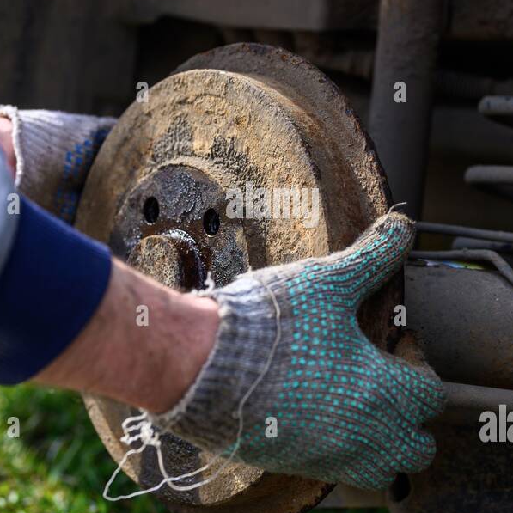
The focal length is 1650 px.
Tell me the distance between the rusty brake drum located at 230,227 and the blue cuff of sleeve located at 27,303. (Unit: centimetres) Just about 19.8 cm.
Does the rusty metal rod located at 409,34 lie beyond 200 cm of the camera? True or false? false
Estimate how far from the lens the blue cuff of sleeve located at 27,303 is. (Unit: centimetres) Estimated at 68.1 cm.
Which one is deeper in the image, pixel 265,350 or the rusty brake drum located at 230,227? Looks like the rusty brake drum located at 230,227.
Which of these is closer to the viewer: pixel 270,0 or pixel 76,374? Pixel 76,374 is closer.
